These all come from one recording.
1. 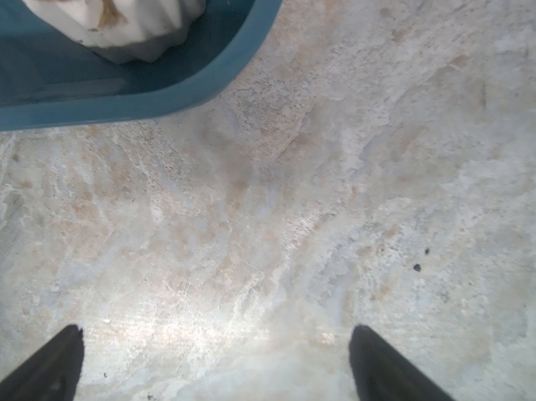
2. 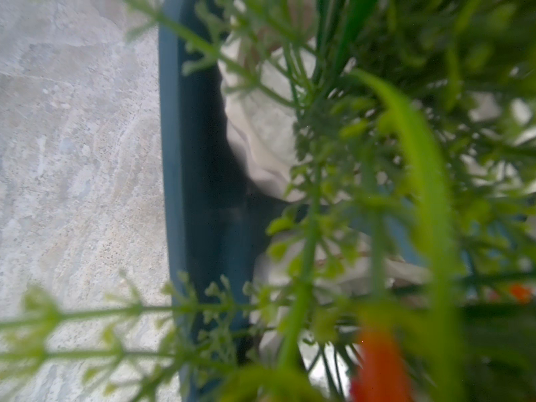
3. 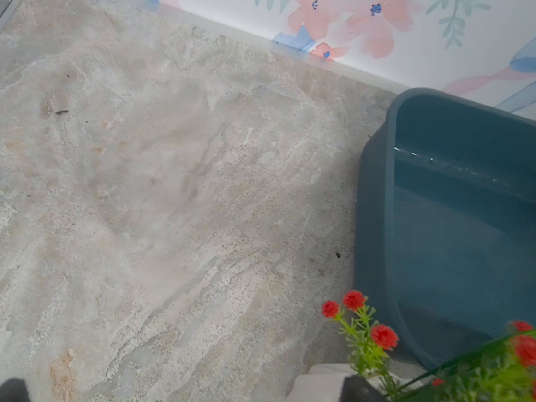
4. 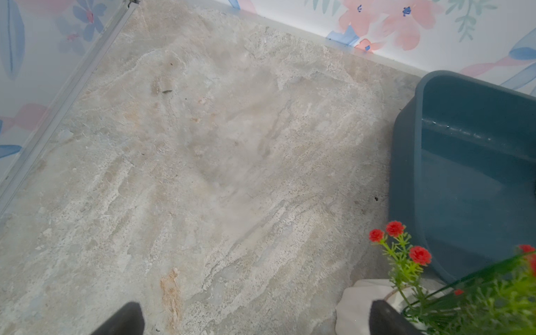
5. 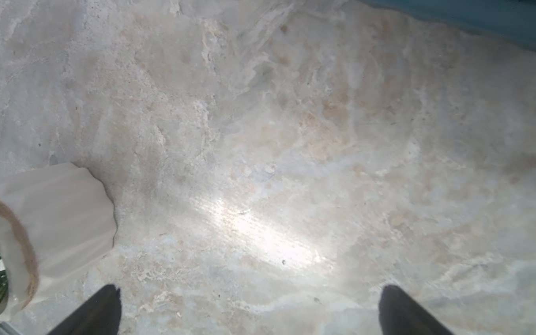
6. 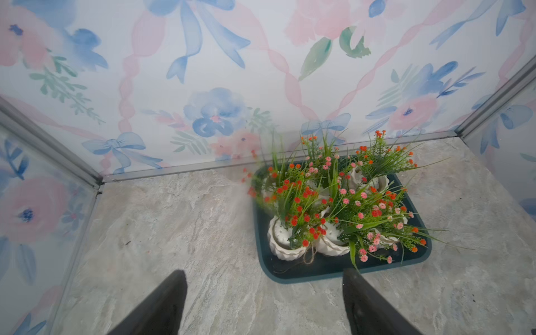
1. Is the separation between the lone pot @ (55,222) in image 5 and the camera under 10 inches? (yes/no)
yes
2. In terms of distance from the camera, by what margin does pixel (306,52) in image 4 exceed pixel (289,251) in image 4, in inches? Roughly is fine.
Looks like 5 inches.
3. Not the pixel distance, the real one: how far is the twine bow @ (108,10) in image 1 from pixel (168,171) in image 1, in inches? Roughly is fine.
Straight line: 3 inches.
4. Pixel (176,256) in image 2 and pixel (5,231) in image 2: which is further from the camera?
Pixel (5,231) in image 2 is the farther one.
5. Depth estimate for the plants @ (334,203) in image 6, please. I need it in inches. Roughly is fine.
14 inches or so.
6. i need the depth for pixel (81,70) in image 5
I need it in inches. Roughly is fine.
Somewhere near 8 inches.
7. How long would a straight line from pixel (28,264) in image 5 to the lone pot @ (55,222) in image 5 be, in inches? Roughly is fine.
About 1 inch.
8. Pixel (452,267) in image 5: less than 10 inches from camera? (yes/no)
yes
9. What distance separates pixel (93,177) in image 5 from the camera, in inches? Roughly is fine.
The depth is 8 inches.
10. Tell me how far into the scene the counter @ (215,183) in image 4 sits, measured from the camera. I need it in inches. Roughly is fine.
The camera is 11 inches from the counter @ (215,183) in image 4.
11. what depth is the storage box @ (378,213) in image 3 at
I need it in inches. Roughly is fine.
Its depth is about 12 inches.
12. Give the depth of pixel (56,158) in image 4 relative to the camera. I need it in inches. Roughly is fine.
Roughly 10 inches from the viewpoint.
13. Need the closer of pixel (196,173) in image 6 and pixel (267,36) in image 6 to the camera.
Pixel (267,36) in image 6, it seems.
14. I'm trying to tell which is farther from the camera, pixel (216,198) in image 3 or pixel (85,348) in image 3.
Pixel (216,198) in image 3 sits farther back.
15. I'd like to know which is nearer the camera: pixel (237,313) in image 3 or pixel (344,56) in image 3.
Pretty sure it's pixel (237,313) in image 3.
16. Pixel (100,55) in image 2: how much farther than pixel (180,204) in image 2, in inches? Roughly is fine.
Just about 3 inches.
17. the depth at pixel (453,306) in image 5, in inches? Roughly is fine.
It's 7 inches away.
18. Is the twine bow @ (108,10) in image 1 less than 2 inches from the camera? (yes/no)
no
